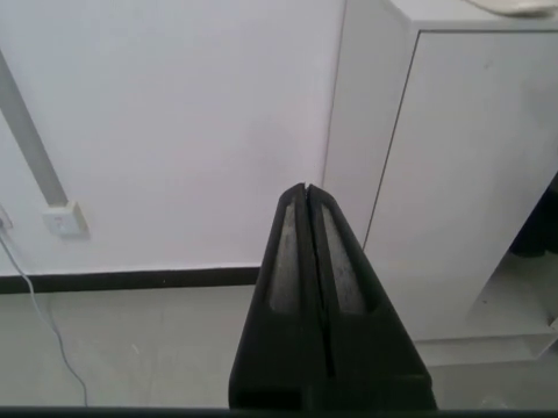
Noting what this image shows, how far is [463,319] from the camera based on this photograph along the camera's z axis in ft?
2.42

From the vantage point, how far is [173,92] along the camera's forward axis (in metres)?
0.65

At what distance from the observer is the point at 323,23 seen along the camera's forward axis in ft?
1.98

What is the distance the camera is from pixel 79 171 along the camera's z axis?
28.54 inches

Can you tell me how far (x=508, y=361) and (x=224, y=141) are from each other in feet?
2.77

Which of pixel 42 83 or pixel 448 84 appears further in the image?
pixel 42 83

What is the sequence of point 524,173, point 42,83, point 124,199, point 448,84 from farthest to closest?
point 124,199 → point 42,83 → point 524,173 → point 448,84

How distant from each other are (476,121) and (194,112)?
1.488ft

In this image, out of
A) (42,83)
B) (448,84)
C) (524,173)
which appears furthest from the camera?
(42,83)

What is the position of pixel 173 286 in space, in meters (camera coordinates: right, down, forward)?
(-0.270, 0.196, 0.950)

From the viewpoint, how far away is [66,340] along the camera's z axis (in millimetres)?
851

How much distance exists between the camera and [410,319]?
0.71 meters

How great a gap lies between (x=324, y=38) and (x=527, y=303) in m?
0.73

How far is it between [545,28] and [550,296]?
2.110 feet

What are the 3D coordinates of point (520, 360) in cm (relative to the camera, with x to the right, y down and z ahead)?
(58.3, 36.8, 90.9)

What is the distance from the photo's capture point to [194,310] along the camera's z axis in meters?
0.92

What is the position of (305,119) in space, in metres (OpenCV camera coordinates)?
(0.046, -0.167, 0.704)

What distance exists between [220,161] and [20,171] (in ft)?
1.25

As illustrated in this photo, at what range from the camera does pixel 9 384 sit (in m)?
0.78

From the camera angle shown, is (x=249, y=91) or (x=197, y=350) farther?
(x=197, y=350)

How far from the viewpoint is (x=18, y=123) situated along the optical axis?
0.64 meters

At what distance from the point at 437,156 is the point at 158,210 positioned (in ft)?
1.88

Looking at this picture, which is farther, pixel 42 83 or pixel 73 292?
pixel 73 292
